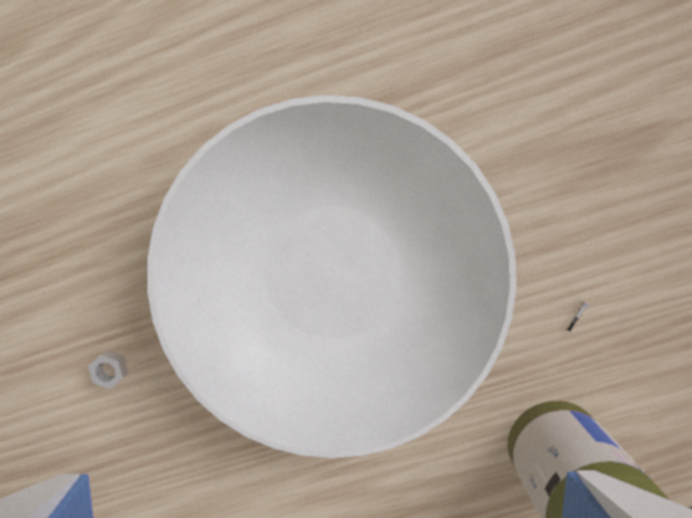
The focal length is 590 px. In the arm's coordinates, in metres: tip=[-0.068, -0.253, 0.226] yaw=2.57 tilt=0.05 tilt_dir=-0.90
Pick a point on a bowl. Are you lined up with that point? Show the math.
Bowl: at (332, 276)
Where the gripper would land: (344, 284)
Gap right in the picture: about -0.008 m
Gap up in the picture: about 0.005 m
Picture right, in the arm's axes = (cos(yaw), sin(yaw)) = (cos(2.57), sin(2.57)) = (-0.841, 0.541)
Picture up, in the arm's axes = (-sin(yaw), cos(yaw)) = (-0.541, -0.841)
Move = gap right * picture right + gap up * picture up = -0.008 * (-0.841, 0.541) + 0.005 * (-0.541, -0.841) = (0.004, -0.009) m
New position = tip + move = (-0.068, -0.253) + (0.004, -0.009) = (-0.064, -0.262) m
Distance to move = sqrt(0.004^2 + (-0.009)^2) = 0.010 m
Lined up (within 0.02 m)? 0.010 < 0.02, so yes
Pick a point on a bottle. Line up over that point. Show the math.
Bottle: at (560, 450)
Where the gripper would land: (344, 284)
Gap right in the picture: about 0.114 m
Gap up in the picture: about -0.078 m
Picture right, in the arm's axes = (cos(yaw), sin(yaw)) = (cos(2.57), sin(2.57)) = (-0.841, 0.541)
Picture up, in the arm's axes = (-sin(yaw), cos(yaw)) = (-0.541, -0.841)
Move = gap right * picture right + gap up * picture up = 0.114 * (-0.841, 0.541) + (-0.078) * (-0.541, -0.841) = (-0.054, 0.127) m
New position = tip + move = (-0.068, -0.253) + (-0.054, 0.127) = (-0.122, -0.126) m
Distance to move = sqrt((-0.054)^2 + 0.127^2) = 0.138 m
Lined up to begin with (within 0.02 m)? 0.138 >= 0.02, so no
